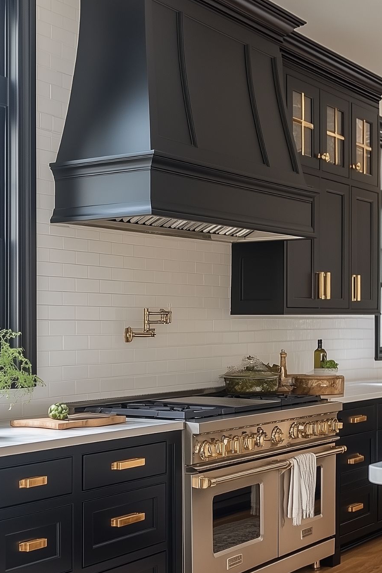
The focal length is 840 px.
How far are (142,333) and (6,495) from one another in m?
1.64

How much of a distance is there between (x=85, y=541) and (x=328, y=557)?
1.99 meters

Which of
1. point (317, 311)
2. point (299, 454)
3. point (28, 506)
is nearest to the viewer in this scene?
point (28, 506)

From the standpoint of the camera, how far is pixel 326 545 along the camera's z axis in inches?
182

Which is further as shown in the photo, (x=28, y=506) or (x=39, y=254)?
(x=39, y=254)

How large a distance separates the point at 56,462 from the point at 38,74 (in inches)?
71.6

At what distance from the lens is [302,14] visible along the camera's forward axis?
4941 millimetres

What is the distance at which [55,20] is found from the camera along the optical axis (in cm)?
398

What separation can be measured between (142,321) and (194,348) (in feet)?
1.58

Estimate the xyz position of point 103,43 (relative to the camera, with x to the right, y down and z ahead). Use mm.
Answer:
(-406, -1123, 3932)

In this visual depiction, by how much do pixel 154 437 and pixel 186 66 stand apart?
171cm

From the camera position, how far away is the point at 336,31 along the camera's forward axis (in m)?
5.22

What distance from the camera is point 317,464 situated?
4.54m

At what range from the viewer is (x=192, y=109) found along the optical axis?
3.92m

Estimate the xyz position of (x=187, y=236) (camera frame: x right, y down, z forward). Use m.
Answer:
(-0.02, -0.27, 4.58)

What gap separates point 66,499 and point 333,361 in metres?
2.79

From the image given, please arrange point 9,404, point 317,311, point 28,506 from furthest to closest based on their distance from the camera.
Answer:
1. point 317,311
2. point 9,404
3. point 28,506

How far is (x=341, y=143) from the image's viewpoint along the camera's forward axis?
18.3 ft

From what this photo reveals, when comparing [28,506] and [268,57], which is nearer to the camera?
[28,506]

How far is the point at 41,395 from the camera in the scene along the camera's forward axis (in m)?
3.83

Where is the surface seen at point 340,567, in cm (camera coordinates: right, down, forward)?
(84, 158, 471)

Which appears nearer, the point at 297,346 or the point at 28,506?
the point at 28,506

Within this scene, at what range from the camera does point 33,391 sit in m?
3.79
